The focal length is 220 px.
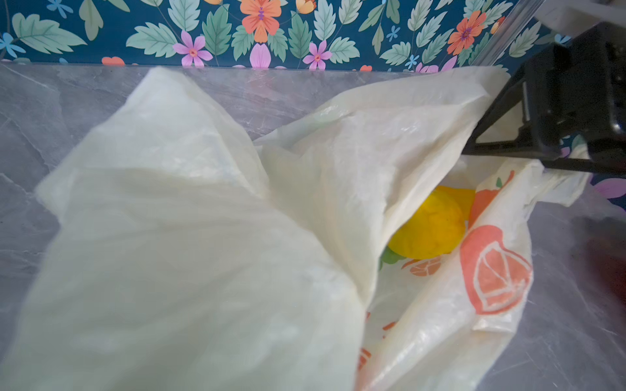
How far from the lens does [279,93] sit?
389 millimetres

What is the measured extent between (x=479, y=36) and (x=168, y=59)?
0.714 metres

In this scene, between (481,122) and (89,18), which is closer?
(481,122)

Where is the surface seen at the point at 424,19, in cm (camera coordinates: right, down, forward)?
(26.8, -36.1, 47.0)

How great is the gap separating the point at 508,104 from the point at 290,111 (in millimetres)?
276

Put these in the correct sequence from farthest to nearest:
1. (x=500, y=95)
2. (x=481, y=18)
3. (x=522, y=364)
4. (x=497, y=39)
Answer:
(x=497, y=39) > (x=481, y=18) > (x=522, y=364) > (x=500, y=95)

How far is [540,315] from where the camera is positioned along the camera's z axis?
253 millimetres

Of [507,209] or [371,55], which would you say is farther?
[371,55]

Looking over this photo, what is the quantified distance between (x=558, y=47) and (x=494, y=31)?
0.587 m

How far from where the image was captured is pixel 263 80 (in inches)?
15.77

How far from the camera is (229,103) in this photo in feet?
1.152

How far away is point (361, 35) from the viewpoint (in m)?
0.459

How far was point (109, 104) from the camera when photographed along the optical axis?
12.14 inches

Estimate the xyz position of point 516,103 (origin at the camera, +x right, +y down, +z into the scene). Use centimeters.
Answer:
(16.3, -6.6, 16.4)

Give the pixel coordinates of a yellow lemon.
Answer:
(430, 230)

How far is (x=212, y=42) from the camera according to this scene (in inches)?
15.60

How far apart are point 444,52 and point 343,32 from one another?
29.6 cm

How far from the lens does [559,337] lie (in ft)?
0.801
